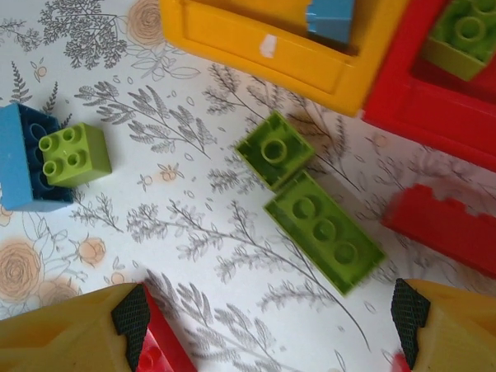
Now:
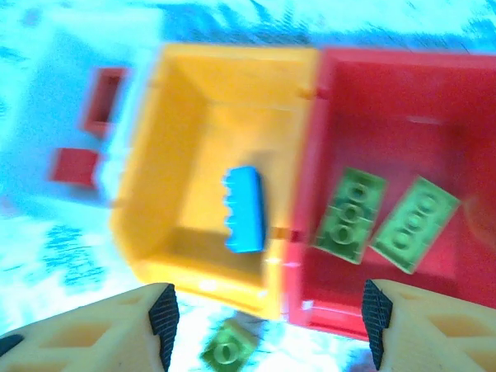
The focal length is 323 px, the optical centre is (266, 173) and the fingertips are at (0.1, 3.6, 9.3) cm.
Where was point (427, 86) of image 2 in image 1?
out of view
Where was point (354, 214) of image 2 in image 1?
[490, 7]
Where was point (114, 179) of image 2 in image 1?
out of view
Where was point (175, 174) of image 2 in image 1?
out of view
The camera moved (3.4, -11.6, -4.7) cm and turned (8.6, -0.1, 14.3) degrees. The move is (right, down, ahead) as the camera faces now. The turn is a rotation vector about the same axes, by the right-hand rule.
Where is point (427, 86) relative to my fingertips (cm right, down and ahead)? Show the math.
Same point in image 1: out of view, so can't triangulate
Depth ≈ 21.2 cm
Right of the camera ≈ 10.7 cm
Down from the camera ≈ -5.8 cm
Offset = (right, down, depth) − fingertips = (10.7, -5.8, 21.2) − (0.1, 3.6, 9.3) = (10.6, -9.4, 11.9) cm
Between the fingers? no
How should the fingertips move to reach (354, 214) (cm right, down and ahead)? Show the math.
Same point in image 1: (490, 7)
Lens distortion: small
Corrected for the turn = (490, 7) rotated by (-8.6, 0.1, -14.3) degrees = (436, 18)
Parallax in y = 18 − 214 = -196 px
Pixels from centre = 18 − 173 = -155 px
Depth = (focal length × move down − pixels from centre × move ahead) / parallax = (323 × (-11.6) − (-155) × (-4.7)) / (-196) = (-3746.8 − 728.5) / (-196) = -4475.3 / (-196) = 22.8 cm
Right of the camera = (x − centre x) × depth / focal length = (354 − 266) × 22.8 / 323 = 6.2 cm
Down from the camera = (y − centre y) × depth / focal length = (214 − 173) × 22.8 / 323 = 2.9 cm
Offset = (right, down, depth) − fingertips = (6.2, 2.9, 22.8) − (0.1, 3.6, 9.3) = (6.1, -0.7, 13.5) cm
Between the fingers? no
